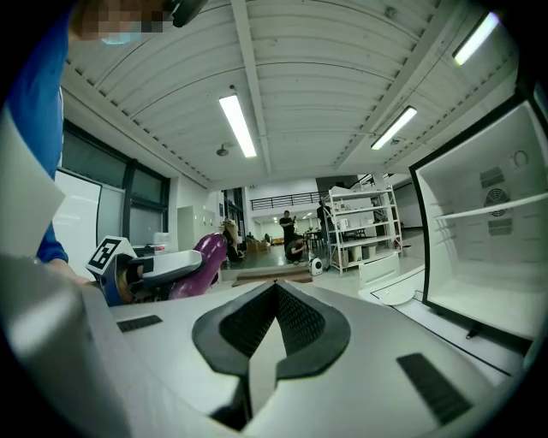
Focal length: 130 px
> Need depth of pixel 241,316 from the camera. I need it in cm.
6.6 cm
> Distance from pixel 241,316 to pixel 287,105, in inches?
86.8 in
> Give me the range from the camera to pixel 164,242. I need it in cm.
165.1 cm
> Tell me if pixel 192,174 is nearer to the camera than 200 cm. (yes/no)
no
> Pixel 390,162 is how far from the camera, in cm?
300.4 cm
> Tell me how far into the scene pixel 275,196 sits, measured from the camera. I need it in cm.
445.2 cm
